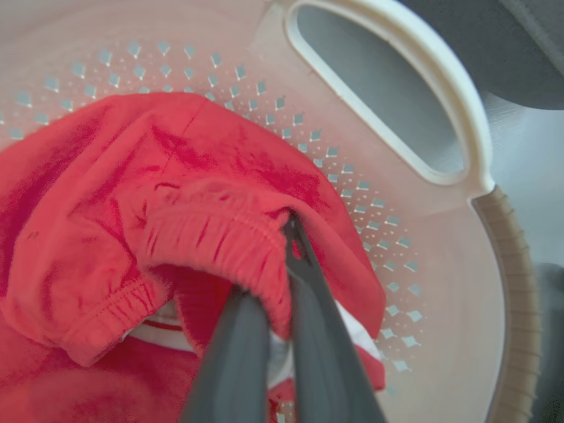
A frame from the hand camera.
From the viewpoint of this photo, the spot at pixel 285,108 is 14 cm away.
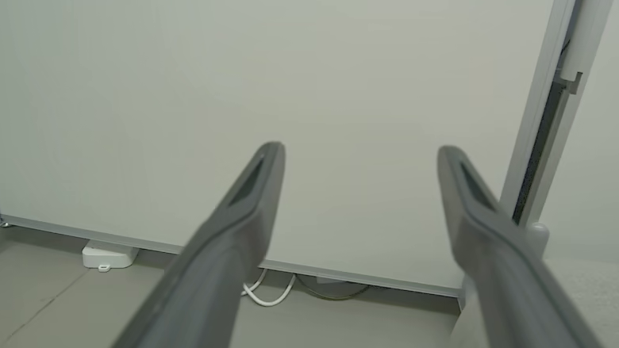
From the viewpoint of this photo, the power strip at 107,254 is 84 cm away.
